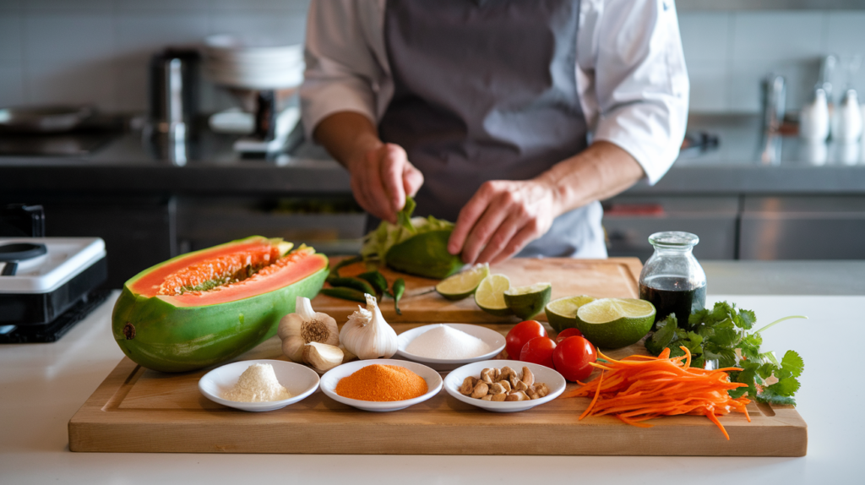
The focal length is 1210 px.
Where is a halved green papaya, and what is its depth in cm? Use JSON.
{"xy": [214, 302], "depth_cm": 113.6}
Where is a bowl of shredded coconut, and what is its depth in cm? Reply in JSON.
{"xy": [258, 384], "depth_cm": 104.4}
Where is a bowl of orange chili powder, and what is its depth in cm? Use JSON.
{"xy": [381, 384], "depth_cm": 104.3}
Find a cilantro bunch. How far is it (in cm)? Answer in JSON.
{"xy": [731, 350], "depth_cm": 111.7}
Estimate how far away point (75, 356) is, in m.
1.228
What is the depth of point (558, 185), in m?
1.453
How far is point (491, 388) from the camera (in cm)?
104.9
